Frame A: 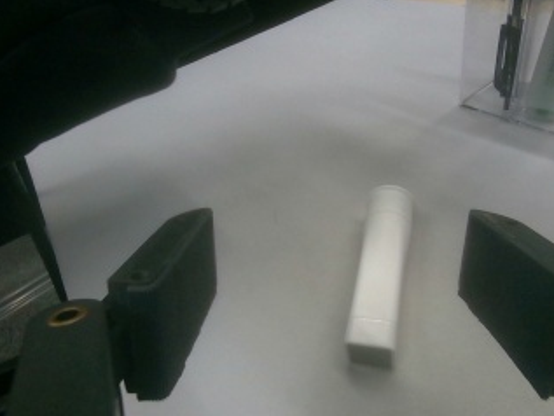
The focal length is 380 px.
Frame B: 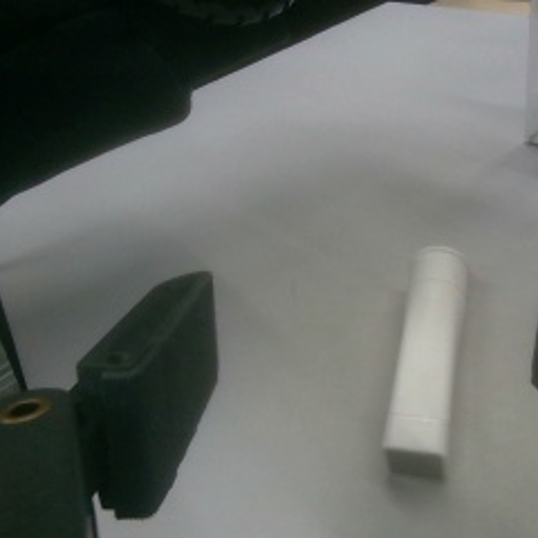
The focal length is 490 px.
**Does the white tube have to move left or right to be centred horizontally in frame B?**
Left.

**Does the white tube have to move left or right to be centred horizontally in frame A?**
Left.

